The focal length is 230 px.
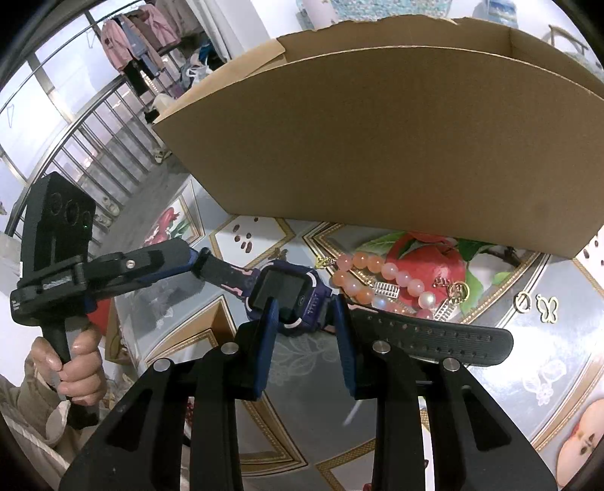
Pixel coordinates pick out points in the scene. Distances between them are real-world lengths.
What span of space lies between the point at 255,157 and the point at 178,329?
0.150 meters

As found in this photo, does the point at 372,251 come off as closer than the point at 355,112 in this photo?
No

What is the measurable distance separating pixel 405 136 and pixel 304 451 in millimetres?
164

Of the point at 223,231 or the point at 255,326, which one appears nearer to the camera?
the point at 255,326

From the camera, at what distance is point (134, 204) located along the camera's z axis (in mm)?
1634

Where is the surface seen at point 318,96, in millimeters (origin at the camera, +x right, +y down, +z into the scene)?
(4, -61, 78)

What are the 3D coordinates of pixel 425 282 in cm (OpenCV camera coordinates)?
(6.7, 1.8, 12.2)

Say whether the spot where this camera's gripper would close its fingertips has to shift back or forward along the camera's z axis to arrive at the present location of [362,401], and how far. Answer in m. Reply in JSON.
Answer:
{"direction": "back", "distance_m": 0.027}

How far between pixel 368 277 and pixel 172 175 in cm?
189.4

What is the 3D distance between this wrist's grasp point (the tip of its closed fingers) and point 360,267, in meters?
0.042

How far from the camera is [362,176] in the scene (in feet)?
0.373

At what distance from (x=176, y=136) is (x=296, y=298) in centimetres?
13.5

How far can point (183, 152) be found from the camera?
0.476 feet

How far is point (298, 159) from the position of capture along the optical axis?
118 millimetres

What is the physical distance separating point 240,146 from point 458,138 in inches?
4.40

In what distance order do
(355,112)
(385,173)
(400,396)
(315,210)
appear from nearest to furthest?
(400,396) → (355,112) → (385,173) → (315,210)

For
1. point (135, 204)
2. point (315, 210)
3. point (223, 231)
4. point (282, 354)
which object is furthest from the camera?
point (135, 204)

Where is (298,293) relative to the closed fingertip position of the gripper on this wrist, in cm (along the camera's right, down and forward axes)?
(-0.7, -1.2, 0.2)

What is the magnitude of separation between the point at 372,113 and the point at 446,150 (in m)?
0.034

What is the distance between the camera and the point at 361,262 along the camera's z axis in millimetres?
141

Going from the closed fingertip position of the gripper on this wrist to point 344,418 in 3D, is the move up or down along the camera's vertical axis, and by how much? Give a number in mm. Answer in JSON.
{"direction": "down", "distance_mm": 52}

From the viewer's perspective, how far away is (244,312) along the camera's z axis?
0.508 ft

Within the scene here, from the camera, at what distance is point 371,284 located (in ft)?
0.438

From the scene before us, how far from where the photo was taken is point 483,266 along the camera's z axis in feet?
0.368

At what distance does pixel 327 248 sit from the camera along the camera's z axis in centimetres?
15.8

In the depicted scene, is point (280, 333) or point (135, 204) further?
point (135, 204)

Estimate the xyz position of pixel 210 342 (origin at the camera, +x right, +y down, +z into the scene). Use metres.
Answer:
(-0.071, 0.067, 0.151)
